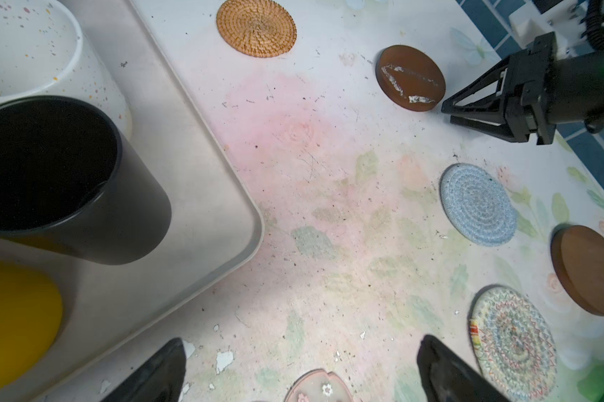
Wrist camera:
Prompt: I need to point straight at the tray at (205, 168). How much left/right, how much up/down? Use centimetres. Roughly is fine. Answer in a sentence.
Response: Slide 10 cm left and 1 cm up.

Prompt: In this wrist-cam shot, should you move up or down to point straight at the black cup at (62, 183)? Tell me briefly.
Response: Up, in the camera frame.

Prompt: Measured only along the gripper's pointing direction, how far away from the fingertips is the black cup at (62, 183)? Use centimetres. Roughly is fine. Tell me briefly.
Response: 12 cm from the fingertips.

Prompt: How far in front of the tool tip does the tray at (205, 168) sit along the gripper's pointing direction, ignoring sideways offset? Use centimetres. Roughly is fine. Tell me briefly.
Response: Roughly 18 cm ahead of the tips.

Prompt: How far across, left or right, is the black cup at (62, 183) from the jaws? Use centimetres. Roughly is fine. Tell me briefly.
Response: Looks like 18 cm left.

